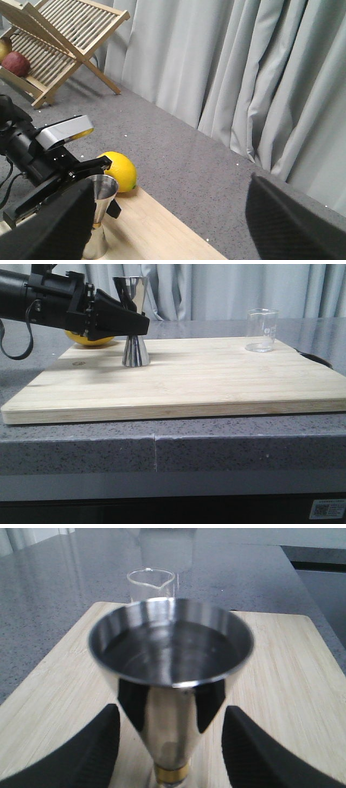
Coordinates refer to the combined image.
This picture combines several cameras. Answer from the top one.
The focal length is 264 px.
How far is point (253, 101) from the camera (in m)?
0.643
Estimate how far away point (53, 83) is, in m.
0.739
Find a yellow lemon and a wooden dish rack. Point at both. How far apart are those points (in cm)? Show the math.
Yellow lemon: at (121, 170), depth ≈ 45.8 cm
Wooden dish rack: at (59, 38), depth ≈ 68.3 cm
Offset in the image plane ≈ 36.1 cm
Depth offset = 68.3 - 45.8 = 22.5 cm
Total distance = √(offset in the image plane² + depth offset²) = √(36.1² + 22.5²) = 42.5 cm
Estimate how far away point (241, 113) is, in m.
0.687
